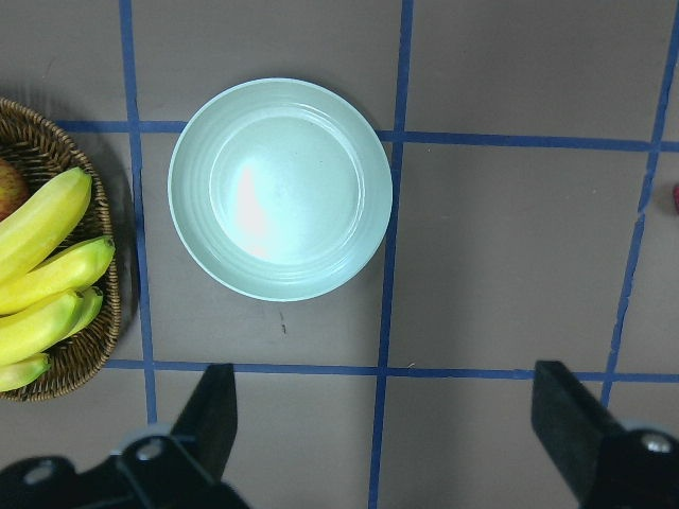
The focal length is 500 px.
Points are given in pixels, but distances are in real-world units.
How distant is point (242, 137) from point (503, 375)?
13.87 inches

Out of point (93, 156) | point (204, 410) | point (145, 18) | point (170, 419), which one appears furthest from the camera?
point (170, 419)

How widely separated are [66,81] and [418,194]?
329 mm

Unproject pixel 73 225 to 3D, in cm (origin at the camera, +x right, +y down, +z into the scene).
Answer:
(-22.8, -2.3, 41.1)

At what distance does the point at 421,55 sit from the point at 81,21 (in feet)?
0.962

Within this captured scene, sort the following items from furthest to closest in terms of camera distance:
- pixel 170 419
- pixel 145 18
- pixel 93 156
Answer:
1. pixel 170 419
2. pixel 93 156
3. pixel 145 18

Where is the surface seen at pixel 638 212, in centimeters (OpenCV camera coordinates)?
(27.8, -3.9, 47.4)

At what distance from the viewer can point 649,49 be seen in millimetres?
436

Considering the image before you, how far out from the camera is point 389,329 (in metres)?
0.500

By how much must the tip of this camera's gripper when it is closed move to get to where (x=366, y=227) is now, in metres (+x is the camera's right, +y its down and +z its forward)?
(0.006, -0.062, 0.297)

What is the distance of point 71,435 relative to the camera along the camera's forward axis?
525mm

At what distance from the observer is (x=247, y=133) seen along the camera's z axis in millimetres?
439

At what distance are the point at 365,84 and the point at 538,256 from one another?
0.232 metres

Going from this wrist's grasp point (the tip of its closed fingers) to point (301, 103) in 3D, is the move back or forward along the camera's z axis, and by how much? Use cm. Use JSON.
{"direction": "forward", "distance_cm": 27.0}

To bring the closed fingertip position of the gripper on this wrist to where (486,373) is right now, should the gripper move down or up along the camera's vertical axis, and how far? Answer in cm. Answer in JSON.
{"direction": "down", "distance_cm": 8.7}

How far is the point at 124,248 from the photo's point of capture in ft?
1.550

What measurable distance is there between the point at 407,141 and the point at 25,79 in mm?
341

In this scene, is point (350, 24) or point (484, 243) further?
point (484, 243)

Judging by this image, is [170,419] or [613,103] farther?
[170,419]

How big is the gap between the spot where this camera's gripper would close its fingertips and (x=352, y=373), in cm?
36.3

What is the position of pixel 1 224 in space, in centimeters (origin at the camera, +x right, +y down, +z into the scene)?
(-27.4, -2.3, 39.0)

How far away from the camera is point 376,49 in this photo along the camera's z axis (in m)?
0.432

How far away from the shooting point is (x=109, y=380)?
509mm

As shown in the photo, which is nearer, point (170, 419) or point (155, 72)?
point (155, 72)

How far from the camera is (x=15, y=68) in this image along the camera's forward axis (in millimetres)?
430

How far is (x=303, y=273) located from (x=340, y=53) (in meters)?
0.199

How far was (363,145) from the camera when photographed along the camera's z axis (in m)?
0.436
